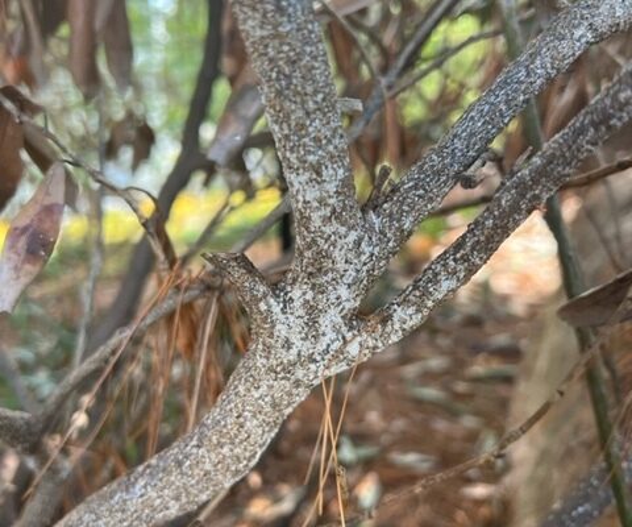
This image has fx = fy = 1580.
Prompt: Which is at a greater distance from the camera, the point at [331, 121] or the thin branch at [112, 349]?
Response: The thin branch at [112, 349].

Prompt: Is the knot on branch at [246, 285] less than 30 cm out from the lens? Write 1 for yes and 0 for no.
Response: 0

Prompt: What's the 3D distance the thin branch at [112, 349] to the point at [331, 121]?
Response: 21.1 cm.

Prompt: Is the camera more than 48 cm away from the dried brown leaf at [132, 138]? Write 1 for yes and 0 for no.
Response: 1

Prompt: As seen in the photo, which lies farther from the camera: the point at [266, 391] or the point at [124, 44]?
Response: The point at [124, 44].

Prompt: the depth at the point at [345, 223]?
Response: 55.5 cm.

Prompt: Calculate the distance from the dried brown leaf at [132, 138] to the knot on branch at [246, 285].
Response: 38.0 cm.

